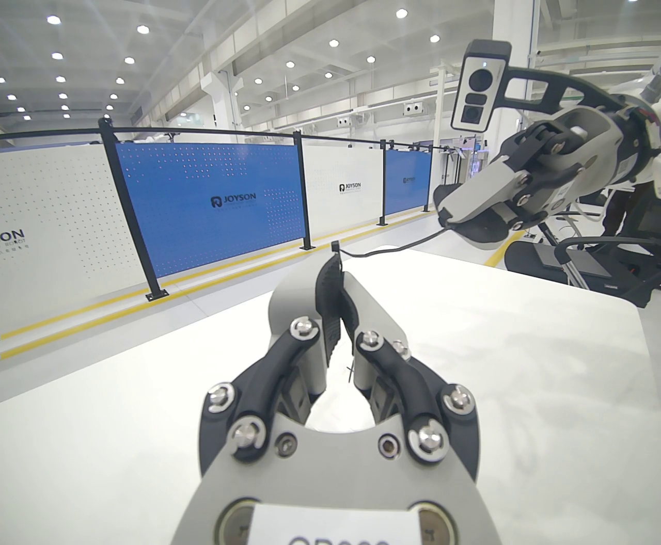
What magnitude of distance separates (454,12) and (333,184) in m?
3.856

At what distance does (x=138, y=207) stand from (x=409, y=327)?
1945 mm

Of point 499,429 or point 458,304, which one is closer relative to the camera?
point 499,429

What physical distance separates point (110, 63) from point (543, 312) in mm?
6902

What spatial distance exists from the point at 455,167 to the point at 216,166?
3.724m

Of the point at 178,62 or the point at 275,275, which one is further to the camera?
the point at 178,62

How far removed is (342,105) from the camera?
5368 mm

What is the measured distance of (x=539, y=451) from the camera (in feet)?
0.683

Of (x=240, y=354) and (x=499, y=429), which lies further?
(x=240, y=354)

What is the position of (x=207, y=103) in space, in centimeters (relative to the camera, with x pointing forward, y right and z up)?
(527.5, -285.2, 374.9)

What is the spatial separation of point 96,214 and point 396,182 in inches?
124.58

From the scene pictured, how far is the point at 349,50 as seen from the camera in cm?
438.8

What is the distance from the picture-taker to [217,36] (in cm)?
380.4

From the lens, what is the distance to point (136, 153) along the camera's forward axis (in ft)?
4.978

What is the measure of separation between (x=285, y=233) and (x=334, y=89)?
4.651 meters

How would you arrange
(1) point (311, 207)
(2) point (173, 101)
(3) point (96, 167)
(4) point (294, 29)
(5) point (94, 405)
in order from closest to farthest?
(5) point (94, 405), (3) point (96, 167), (1) point (311, 207), (4) point (294, 29), (2) point (173, 101)

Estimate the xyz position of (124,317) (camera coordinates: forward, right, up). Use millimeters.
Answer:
(1616, -1442, -305)

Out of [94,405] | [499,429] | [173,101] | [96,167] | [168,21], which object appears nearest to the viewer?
[499,429]

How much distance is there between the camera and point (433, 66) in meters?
4.450

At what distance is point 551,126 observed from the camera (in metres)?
0.187

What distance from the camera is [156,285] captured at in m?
1.747

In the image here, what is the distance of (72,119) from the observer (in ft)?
16.641

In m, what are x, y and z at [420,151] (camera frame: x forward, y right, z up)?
(3.552, 1.233, 1.759)
